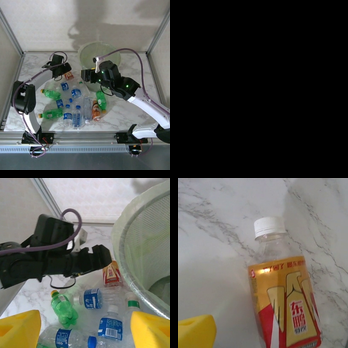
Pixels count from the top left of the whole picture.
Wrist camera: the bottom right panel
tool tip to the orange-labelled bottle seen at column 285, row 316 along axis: 36 millimeters
